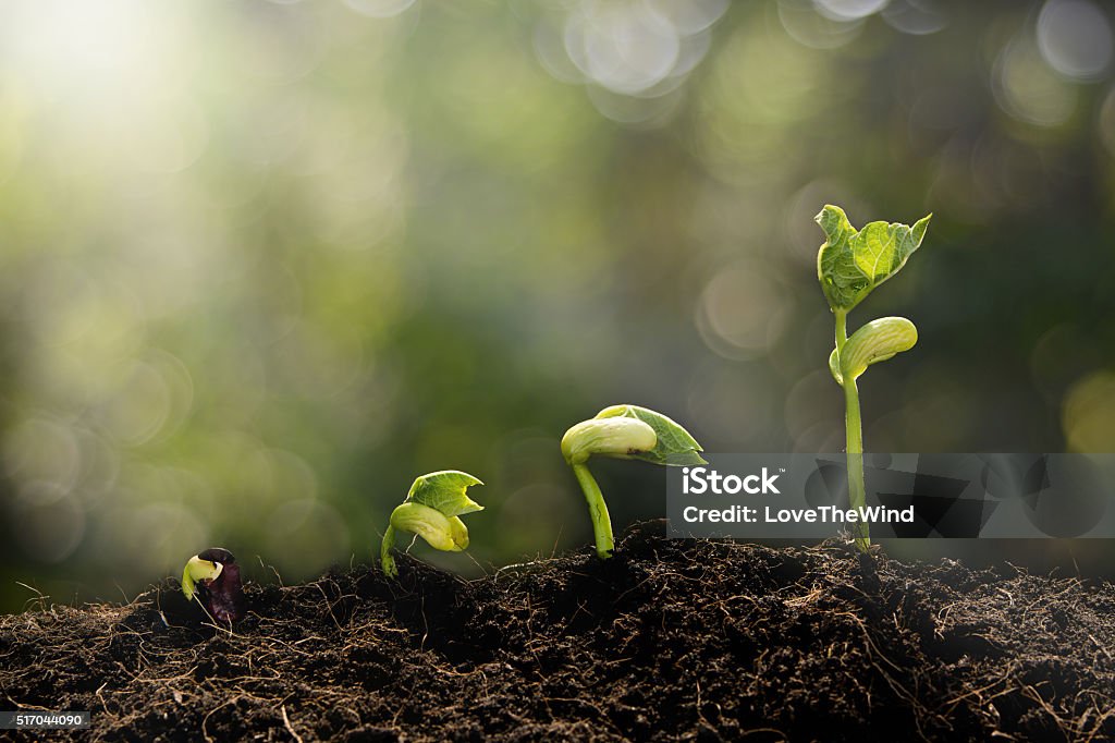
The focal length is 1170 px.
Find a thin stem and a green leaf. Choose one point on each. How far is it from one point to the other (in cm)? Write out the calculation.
Thin stem: at (853, 437), depth: about 24.6 cm
Green leaf: at (665, 434), depth: about 24.6 cm
Offset in the image plane: about 3.9 cm
Depth offset = 24.6 - 24.6 = 0.0 cm
Straight-line distance = sqrt(offset in the image plane^2 + depth offset^2) = sqrt(3.9^2 + 0.0^2) = 3.9 cm
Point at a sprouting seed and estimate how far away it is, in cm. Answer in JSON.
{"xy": [872, 339], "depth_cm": 24.2}
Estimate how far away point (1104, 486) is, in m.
0.32
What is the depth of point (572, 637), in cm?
23.1
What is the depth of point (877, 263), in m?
0.24
